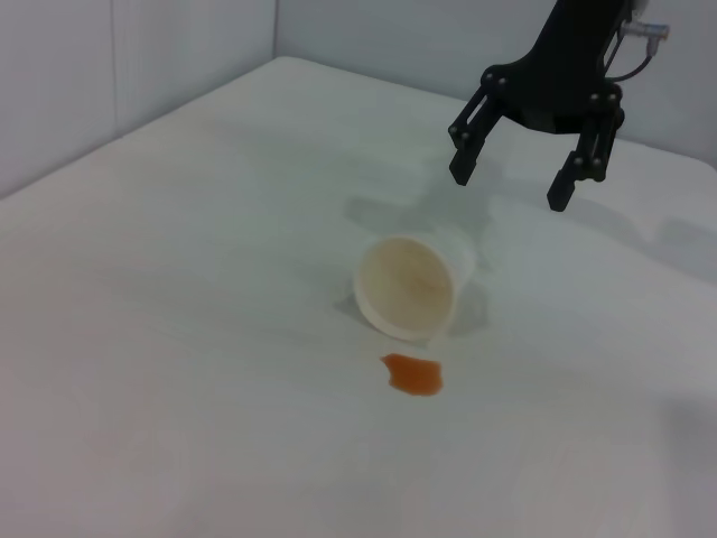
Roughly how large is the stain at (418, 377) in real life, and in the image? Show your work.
True span ≈ 3.3 cm
Edge pixels: (389, 371), (441, 382)
Apparent span = √((441 - 389)² + (382 - 371)²) = 53 px
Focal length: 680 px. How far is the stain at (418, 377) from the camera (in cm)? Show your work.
Depth = focal length · true span / apparent span = 680 · 3.3 / 53 = 42.3 cm
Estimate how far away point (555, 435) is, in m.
0.40
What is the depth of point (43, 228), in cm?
49.8
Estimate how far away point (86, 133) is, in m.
0.61
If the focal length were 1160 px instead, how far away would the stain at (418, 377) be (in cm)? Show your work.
Depth = focal length · true span / apparent span = 1160 · 3.3 / 53 = 72.2 cm
